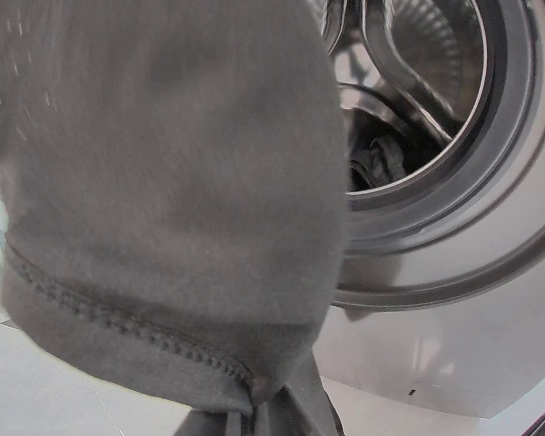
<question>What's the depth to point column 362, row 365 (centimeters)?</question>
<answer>Close to 31.6 centimeters.</answer>
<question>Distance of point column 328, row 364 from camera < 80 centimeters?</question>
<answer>Yes</answer>
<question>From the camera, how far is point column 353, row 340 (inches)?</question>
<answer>Approximately 12.0 inches.</answer>
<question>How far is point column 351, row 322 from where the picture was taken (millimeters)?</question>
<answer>The depth is 299 millimeters.</answer>
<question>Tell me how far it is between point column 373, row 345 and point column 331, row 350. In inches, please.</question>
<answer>Approximately 2.8 inches.</answer>
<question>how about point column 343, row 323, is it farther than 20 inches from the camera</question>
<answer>No</answer>
